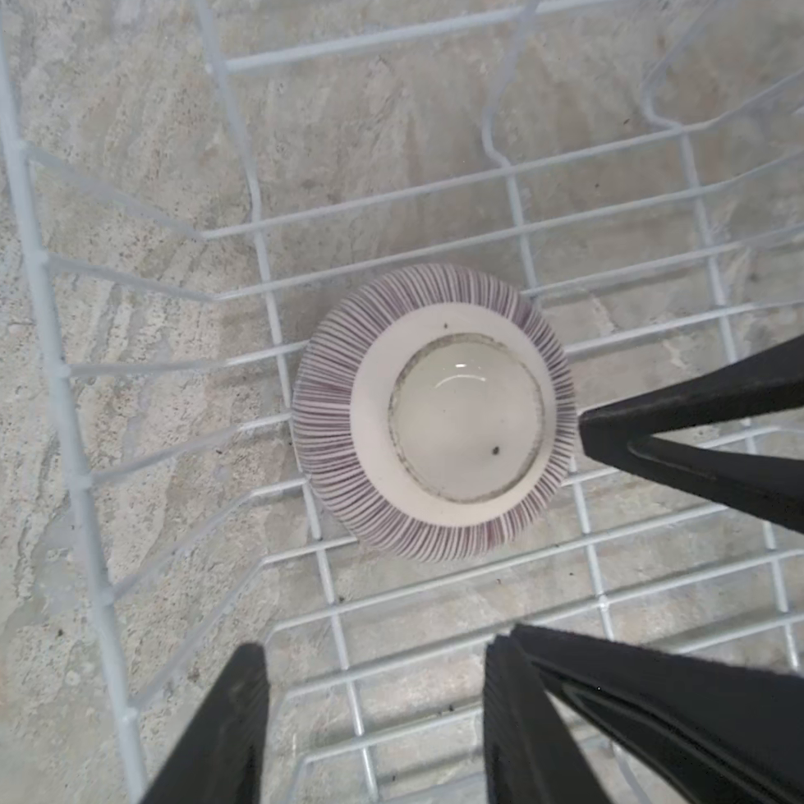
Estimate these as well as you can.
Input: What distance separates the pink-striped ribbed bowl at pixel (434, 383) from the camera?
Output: I'd say 173 mm.
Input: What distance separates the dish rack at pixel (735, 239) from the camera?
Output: I'd say 269 mm.
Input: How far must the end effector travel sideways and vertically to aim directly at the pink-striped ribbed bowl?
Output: Go 24 mm right and 3 mm up.
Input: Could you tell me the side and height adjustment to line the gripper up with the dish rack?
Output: 184 mm right and 15 mm up, then it's aligned.
